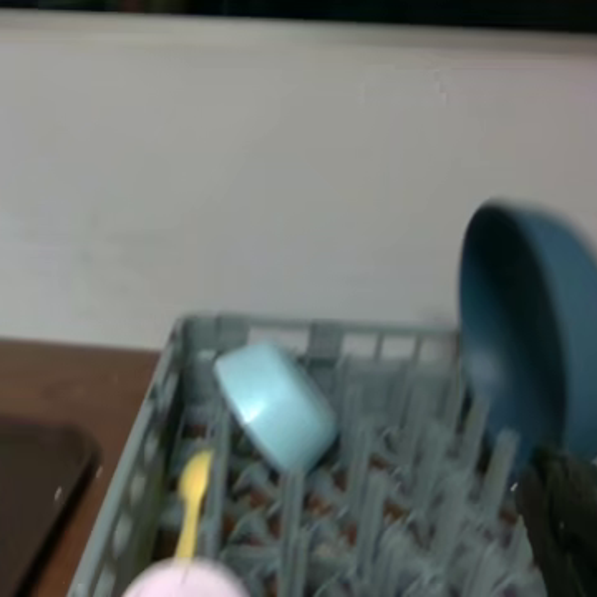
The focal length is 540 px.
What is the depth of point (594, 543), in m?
0.077
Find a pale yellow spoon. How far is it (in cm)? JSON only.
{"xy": [196, 470], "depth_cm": 42.4}
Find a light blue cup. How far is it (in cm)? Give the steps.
Location: (281, 408)
Edge pixels: (237, 350), (317, 458)
Apparent size = sqrt((317 - 237)^2 + (458 - 350)^2) = 134 px
Actual size: about 10.2 cm
Distance from the camera = focal length * actual size / apparent size = 540 * 10.2 / 134 = 41.1 cm
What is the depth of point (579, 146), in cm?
54.7
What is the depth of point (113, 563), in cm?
29.6
